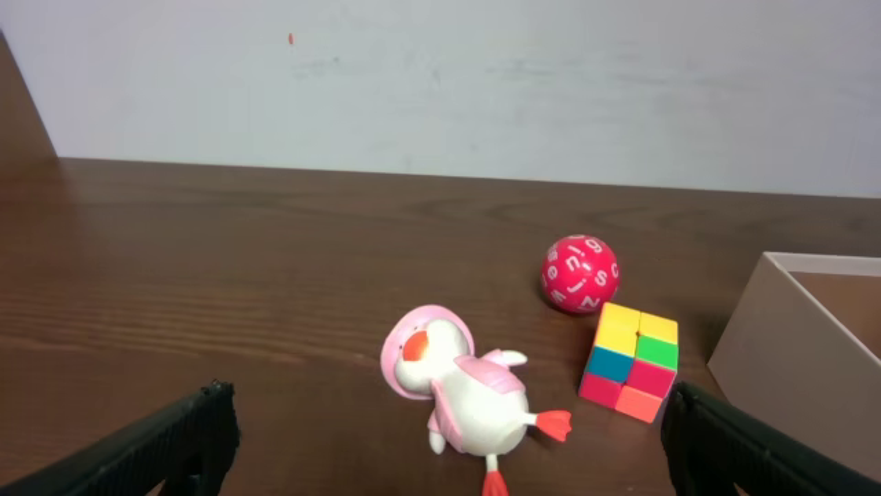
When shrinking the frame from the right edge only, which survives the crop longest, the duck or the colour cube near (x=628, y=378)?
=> The duck.
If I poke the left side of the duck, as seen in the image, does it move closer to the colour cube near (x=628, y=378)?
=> Yes.
